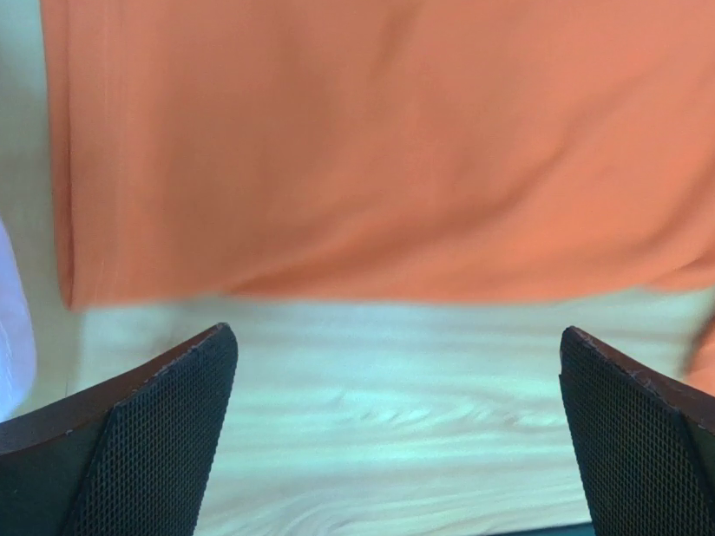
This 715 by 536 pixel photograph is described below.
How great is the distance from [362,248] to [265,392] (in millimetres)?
82

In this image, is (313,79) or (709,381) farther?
(709,381)

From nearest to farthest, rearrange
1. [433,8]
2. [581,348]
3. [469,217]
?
[581,348] → [433,8] → [469,217]

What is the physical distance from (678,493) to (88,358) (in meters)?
0.230

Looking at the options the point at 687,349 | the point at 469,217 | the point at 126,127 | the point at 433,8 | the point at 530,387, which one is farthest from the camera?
the point at 687,349

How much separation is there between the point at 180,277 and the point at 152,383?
15.1 centimetres

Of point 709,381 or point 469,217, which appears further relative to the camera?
point 709,381

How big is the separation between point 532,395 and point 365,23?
0.214 meters

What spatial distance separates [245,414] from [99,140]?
13.6 centimetres

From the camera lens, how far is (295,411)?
277mm

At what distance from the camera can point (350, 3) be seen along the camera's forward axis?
0.239 m

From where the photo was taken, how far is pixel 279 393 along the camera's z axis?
0.894 ft

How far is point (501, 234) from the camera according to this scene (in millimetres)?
284

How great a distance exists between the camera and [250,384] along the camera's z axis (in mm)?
267

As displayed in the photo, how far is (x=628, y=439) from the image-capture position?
10.0cm

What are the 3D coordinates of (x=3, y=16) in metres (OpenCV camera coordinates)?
(-0.127, -0.091, 0.210)

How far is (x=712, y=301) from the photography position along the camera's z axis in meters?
0.334

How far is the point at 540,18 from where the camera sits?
0.262 metres

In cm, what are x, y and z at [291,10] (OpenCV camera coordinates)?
(-2.7, -10.6, 23.4)

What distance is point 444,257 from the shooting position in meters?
0.279

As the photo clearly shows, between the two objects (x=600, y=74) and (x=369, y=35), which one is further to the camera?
(x=600, y=74)

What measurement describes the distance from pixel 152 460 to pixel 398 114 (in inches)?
7.63

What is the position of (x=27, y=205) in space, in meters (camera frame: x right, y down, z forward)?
(-0.127, -0.024, 0.226)
